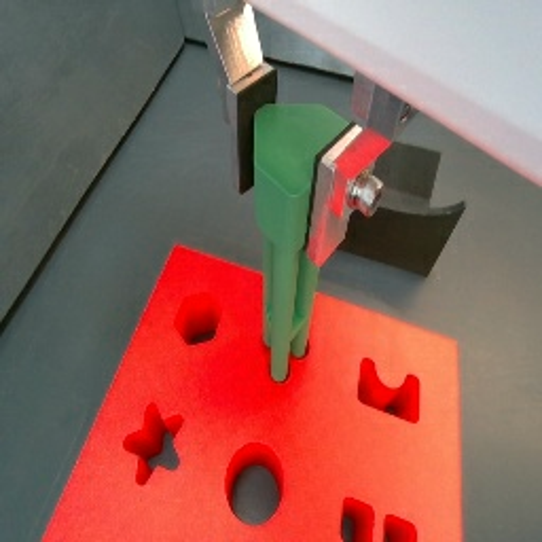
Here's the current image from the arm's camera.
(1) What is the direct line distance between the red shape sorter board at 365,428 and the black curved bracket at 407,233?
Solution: 5.9 inches
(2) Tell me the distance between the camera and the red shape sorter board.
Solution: 8.4 inches
